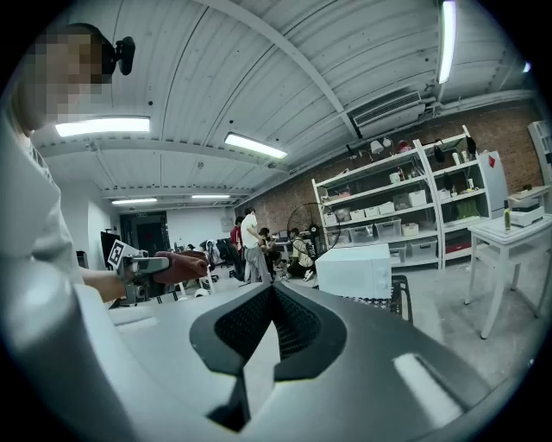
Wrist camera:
What's the depth to the microwave at <354, 270>?
a) 1.30 m b) 0.15 m c) 0.64 m d) 0.31 m
-> c)
How far does the point at <266, 196> lie from the point of view of this shot?
a) 18.78 m b) 11.75 m c) 4.59 m d) 7.35 m
-> c)
What's the length of the vector from the microwave at <354, 270> to the point at <283, 129>?
a) 2.39 m b) 1.57 m c) 1.03 m
-> a)
How much distance separates the camera from the point at <185, 181>?
a) 3.14 m b) 1.48 m c) 0.70 m d) 0.33 m
-> a)
Verify: the point at <222, 166> has smaller depth from the camera than the point at <395, 206>.
a) Yes b) No
-> b)
